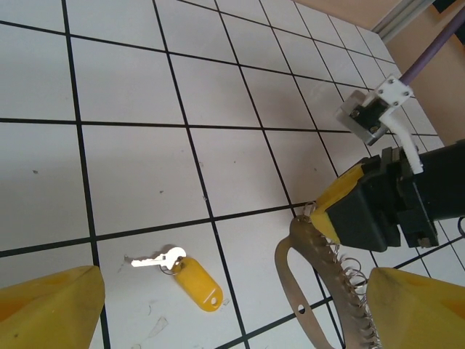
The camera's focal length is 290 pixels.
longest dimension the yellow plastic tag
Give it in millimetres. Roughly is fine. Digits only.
48

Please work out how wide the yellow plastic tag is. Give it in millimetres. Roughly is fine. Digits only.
22

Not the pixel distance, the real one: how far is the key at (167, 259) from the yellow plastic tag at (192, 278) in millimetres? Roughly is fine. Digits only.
25

